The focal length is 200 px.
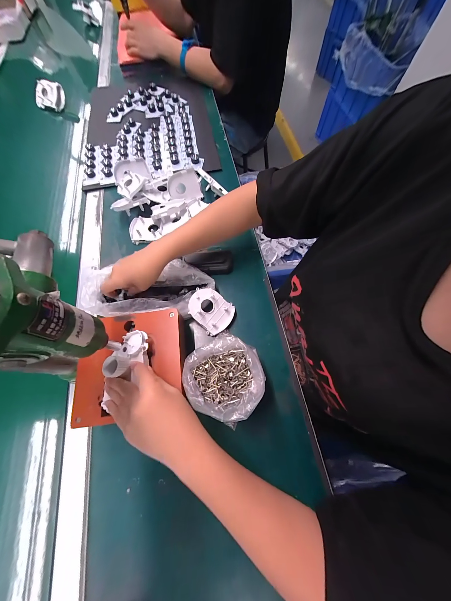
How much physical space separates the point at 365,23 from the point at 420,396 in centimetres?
161.4

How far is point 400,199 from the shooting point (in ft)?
0.619

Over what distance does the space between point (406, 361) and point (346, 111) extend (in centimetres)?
150.7

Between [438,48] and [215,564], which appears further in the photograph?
[438,48]

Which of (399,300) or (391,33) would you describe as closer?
(399,300)

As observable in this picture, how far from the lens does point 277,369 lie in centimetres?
35.2

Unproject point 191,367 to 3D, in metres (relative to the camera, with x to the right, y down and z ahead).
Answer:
(-0.049, 0.097, 0.294)

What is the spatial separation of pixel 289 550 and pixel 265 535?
2.4cm

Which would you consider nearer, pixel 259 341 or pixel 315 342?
pixel 315 342

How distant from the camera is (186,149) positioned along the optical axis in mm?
548

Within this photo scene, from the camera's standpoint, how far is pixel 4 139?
1030 mm

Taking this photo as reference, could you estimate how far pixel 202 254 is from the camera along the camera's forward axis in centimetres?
41.4

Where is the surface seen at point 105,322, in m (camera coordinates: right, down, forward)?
(-0.185, 0.034, 0.315)

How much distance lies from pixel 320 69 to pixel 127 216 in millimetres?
2014

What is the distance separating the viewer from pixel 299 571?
18.7 cm

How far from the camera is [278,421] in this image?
32.9cm

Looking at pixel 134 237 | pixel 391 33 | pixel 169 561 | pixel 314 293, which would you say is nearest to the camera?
pixel 314 293

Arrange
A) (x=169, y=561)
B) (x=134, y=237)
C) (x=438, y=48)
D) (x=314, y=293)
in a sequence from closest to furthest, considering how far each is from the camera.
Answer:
(x=314, y=293)
(x=169, y=561)
(x=134, y=237)
(x=438, y=48)

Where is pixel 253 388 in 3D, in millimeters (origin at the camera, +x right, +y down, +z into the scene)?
(37, 118, 275)

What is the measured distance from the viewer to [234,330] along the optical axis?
1.265ft

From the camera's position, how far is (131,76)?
69.8cm

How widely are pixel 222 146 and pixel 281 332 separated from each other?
53.8 centimetres

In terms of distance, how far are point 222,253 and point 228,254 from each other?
0.012 m
